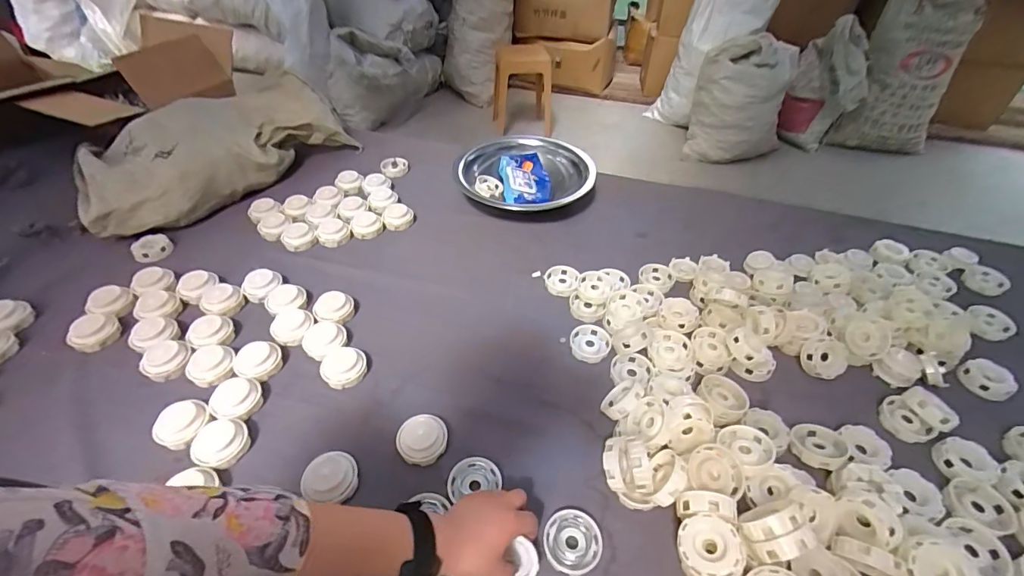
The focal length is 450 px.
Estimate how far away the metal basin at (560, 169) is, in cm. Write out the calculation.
Edges: (455, 173), (597, 173)
Physical size ≈ 31.0 cm
Size in the image = 597 - 455 = 142 px
Distance from the camera = focal length × physical size / size in the image = 450 × 31.0 / 142 = 98.2 cm
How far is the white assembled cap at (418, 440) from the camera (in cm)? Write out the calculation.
Edges: (395, 439), (448, 439)
Physical size ≈ 6.7 cm
Size in the image = 448 - 395 = 53 px
Distance from the camera = focal length × physical size / size in the image = 450 × 6.7 / 53 = 56.9 cm
